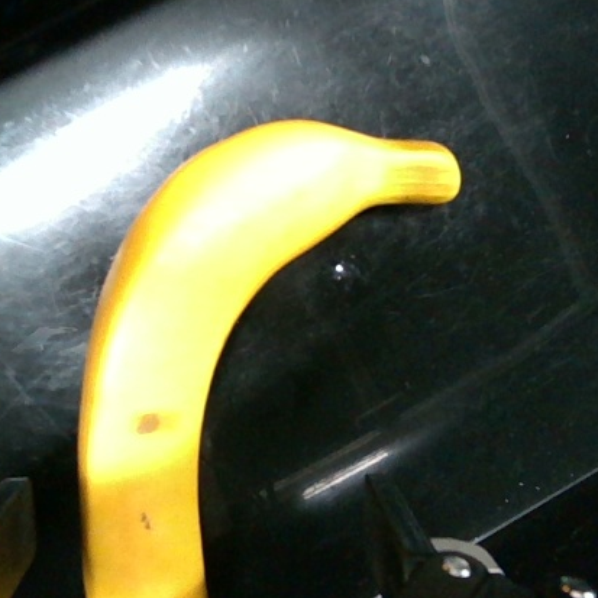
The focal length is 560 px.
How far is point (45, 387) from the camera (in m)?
0.18
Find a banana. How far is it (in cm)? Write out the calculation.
Pixel: (190, 356)
Endpoints: (84, 568), (342, 129)
Size in pixels = √((342 - 84)² + (568 - 129)²) = 509 px
Physical size ≈ 13.6 cm
Depth = focal length · physical size / size in pixels = 560 · 13.6 / 509 = 15.0 cm
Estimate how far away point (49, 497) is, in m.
0.18
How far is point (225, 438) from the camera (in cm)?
18.5
